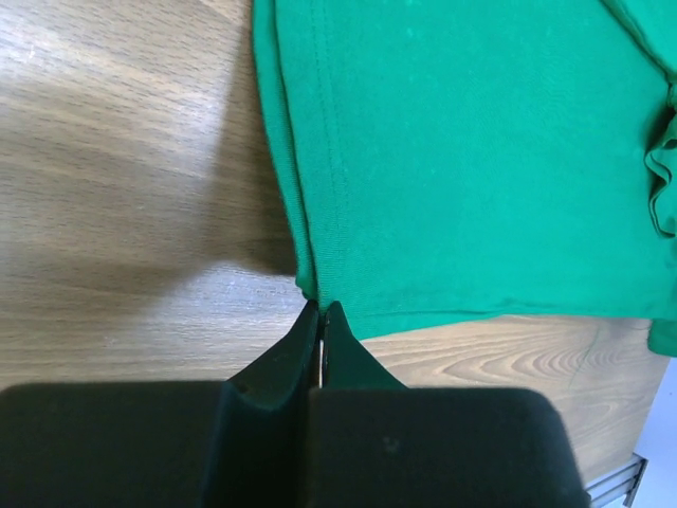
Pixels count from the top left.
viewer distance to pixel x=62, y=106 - 12.5 centimeters
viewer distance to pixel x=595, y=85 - 28.7 centimeters
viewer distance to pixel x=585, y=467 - 55.7 centimeters
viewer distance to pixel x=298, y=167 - 16.9 centimeters
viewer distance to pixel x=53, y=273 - 13.6 centimeters
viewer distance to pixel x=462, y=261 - 24.7 centimeters
